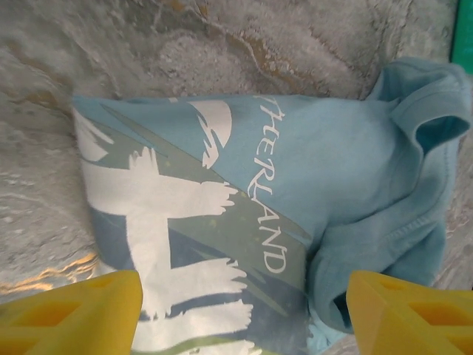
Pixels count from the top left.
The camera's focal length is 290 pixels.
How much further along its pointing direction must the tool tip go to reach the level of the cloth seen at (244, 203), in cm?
7.2 centimeters.
